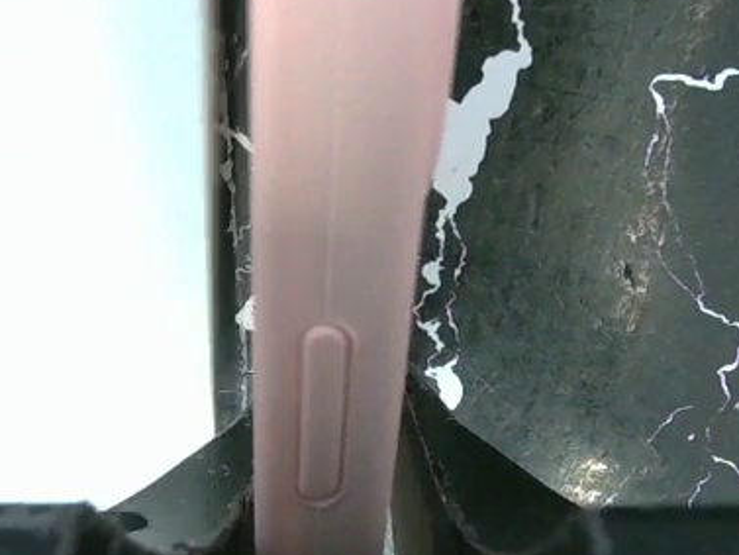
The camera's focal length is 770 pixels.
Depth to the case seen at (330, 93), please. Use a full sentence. The distance from the camera to the case seen at (330, 93) is 45 millimeters.
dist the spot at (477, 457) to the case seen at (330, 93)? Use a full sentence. As the crow flies, the spot at (477, 457) to the case seen at (330, 93) is 63 millimeters.
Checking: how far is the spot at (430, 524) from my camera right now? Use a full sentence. The distance from the camera to the spot at (430, 524) is 88 millimeters.
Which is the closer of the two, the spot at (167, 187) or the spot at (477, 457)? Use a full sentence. Of the spot at (477, 457) and the spot at (167, 187), the one nearer the lens is the spot at (477, 457).
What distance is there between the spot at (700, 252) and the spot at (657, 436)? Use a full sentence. The actual distance between the spot at (700, 252) and the spot at (657, 436) is close to 43 millimeters.
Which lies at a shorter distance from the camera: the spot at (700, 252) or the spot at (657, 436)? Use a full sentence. From the camera's viewpoint, the closer of the spot at (700, 252) and the spot at (657, 436) is the spot at (700, 252).
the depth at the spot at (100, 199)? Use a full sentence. The distance from the camera to the spot at (100, 199) is 125 millimeters.
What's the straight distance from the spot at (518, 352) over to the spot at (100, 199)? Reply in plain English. Straight-line distance, the spot at (518, 352) to the spot at (100, 199): 82 millimeters.
